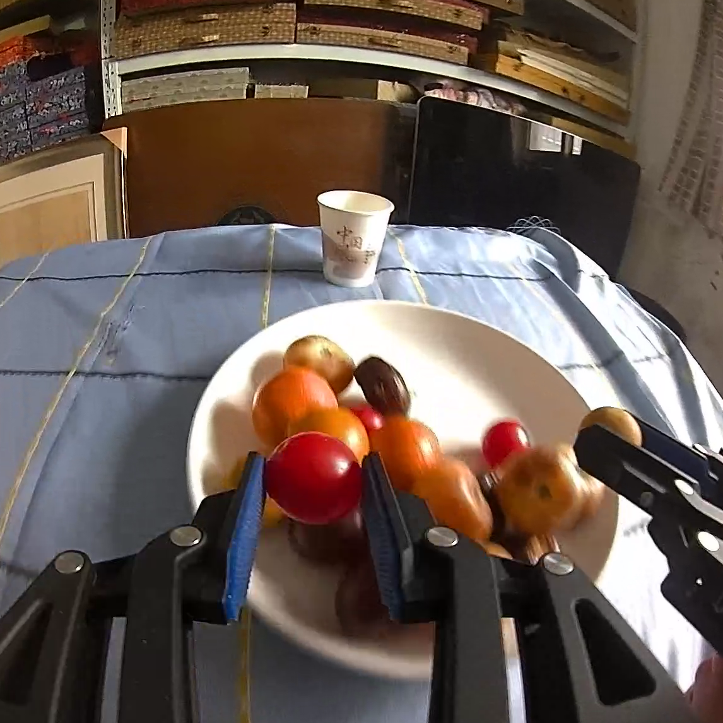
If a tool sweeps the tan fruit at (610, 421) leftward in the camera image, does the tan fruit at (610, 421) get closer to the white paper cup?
Yes.
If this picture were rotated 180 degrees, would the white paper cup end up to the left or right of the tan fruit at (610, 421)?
Right.
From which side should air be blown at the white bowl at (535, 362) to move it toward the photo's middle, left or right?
Right.
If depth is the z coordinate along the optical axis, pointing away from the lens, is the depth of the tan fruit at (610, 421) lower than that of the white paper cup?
Yes.
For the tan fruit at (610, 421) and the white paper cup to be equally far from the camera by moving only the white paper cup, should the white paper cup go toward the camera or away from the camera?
Toward the camera.
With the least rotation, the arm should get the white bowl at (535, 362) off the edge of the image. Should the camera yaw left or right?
Left.
